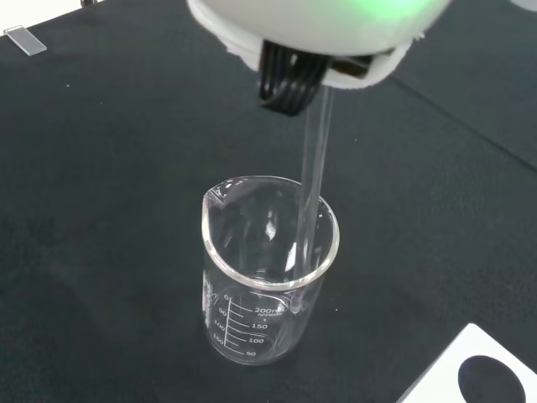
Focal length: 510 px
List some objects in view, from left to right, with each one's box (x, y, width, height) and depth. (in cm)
clear glass beaker: [202, 176, 137, 189], 25.2 cm
white holder with hole: [398, 324, 139, 79], 22.2 cm

